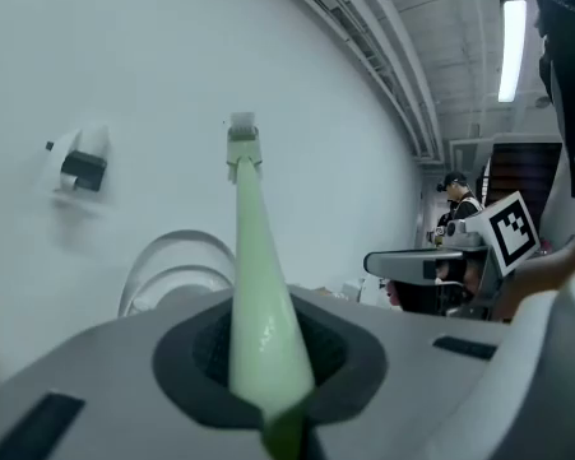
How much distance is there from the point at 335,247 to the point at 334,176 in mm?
495

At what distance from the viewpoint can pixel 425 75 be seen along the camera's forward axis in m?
1.237

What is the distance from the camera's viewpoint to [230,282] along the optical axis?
20.97 inches

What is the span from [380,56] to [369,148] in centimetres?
85.0

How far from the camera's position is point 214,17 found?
47.4 centimetres

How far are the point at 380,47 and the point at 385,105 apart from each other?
89.3 cm

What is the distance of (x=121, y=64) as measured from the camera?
0.332m

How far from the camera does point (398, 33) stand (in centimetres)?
87.1

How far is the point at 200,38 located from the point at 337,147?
3.340ft

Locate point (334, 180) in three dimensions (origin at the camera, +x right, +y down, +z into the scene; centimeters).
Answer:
(31.6, -32.0, 123.7)

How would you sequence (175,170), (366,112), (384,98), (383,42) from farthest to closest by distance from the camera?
(384,98) > (366,112) > (383,42) > (175,170)

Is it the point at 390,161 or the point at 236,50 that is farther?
the point at 390,161

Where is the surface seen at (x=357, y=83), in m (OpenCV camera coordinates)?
(0.665, -1.251, 1.368)

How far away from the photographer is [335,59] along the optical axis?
110.4 centimetres

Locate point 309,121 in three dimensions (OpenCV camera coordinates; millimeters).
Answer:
(138, -609, 987)

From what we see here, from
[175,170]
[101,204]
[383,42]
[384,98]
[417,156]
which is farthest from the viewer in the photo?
[417,156]

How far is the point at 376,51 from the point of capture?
1.166 meters

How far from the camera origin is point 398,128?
2.292m

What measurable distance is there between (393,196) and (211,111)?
2296mm

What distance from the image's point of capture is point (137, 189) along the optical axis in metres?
0.489

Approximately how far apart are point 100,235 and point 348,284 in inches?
52.96

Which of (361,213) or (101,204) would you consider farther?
(361,213)

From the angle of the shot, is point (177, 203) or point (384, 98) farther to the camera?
point (384, 98)
